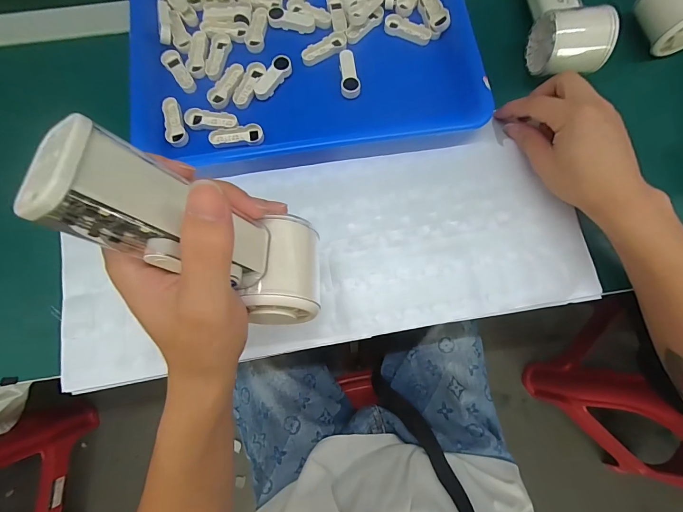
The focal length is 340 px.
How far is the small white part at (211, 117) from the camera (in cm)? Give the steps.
Opposite edges: (183, 118), (238, 123)
True size ≈ 5.4 cm
Size in pixels = √((238 − 183)² + (123 − 118)²) = 55 px
Distance = focal length × true size ÷ size in pixels = 340 × 5.4 ÷ 55 = 33.4 cm
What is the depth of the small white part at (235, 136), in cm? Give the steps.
Opposite edges: (208, 138), (263, 133)
True size ≈ 5.4 cm
Size in pixels = √((263 − 208)² + (138 − 133)²) = 55 px
Distance = focal length × true size ÷ size in pixels = 340 × 5.4 ÷ 55 = 33.4 cm
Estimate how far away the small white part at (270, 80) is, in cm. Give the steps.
Opposite edges: (288, 58), (258, 99)
True size ≈ 5.2 cm
Size in pixels = √((288 − 258)² + (99 − 58)²) = 51 px
Distance = focal length × true size ÷ size in pixels = 340 × 5.2 ÷ 51 = 34.7 cm
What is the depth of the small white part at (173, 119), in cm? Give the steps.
Opposite edges: (165, 98), (180, 147)
True size ≈ 5.0 cm
Size in pixels = √((180 − 165)² + (147 − 98)²) = 51 px
Distance = focal length × true size ÷ size in pixels = 340 × 5.0 ÷ 51 = 33.3 cm
